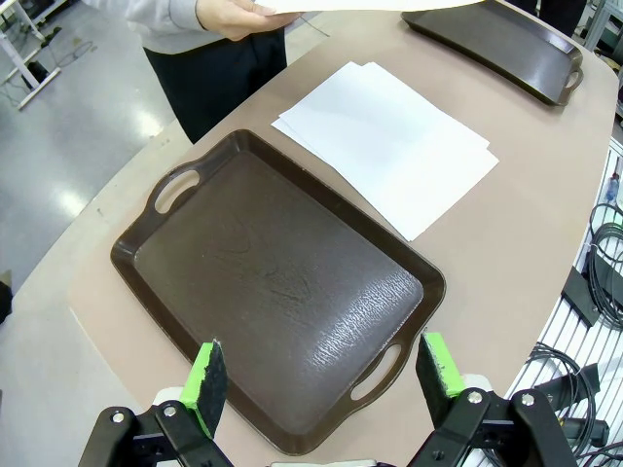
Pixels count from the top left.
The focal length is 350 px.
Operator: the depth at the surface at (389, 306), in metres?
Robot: Estimated at 0.433 metres.
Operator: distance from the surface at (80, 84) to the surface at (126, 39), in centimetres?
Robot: About 53.3 centimetres.
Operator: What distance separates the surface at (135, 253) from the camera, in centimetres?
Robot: I'd say 48.6 centimetres.
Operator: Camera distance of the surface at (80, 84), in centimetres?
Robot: It's roughly 210.4 centimetres from the lens.
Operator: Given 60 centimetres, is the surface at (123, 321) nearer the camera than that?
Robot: yes
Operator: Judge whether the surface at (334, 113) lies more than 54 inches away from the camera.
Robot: no
